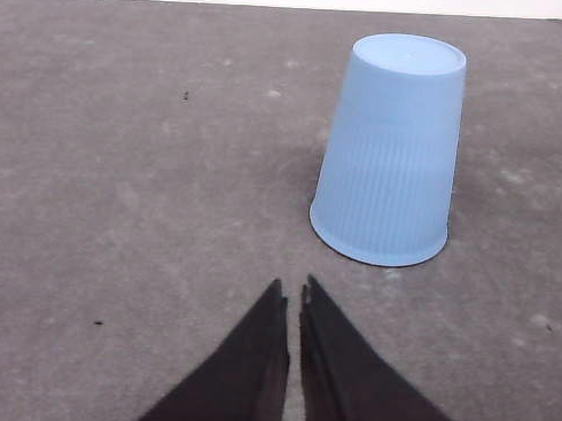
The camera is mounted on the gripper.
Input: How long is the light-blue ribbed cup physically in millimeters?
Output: Somewhere around 125 millimetres.
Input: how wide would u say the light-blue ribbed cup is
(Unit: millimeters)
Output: My estimate is 68 millimetres.
